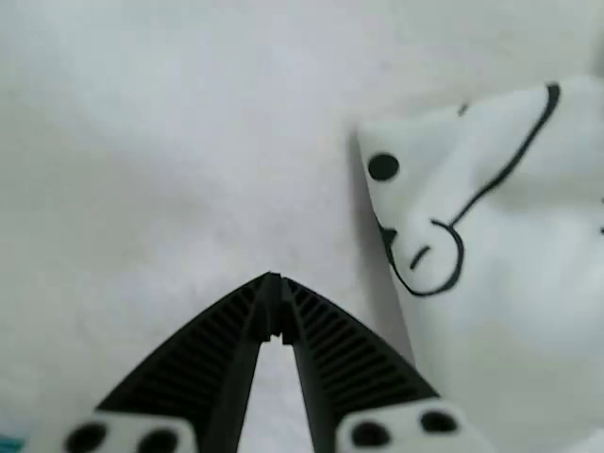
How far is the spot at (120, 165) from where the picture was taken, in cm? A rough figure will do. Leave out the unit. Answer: 16
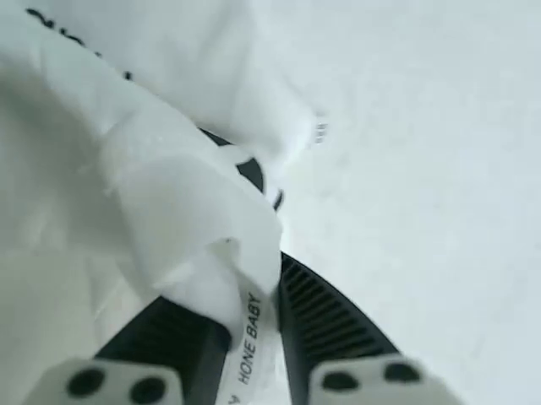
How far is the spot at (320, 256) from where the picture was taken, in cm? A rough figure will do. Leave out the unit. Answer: 19
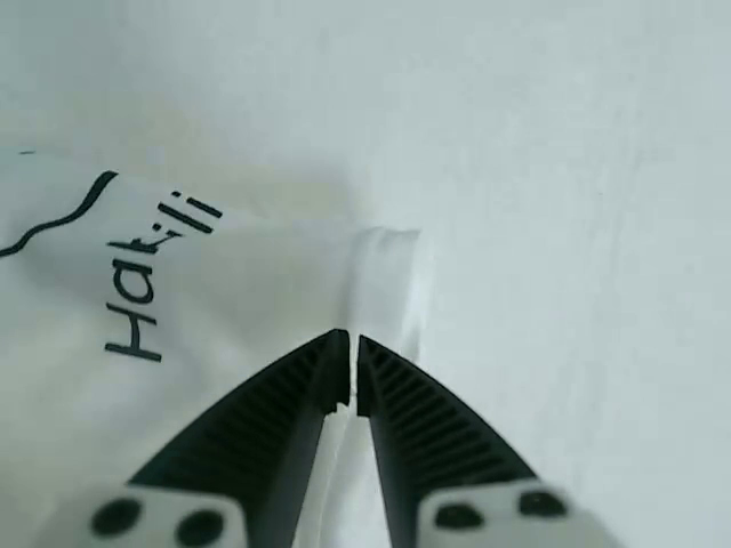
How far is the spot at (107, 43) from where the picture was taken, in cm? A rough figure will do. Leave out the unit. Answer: 17
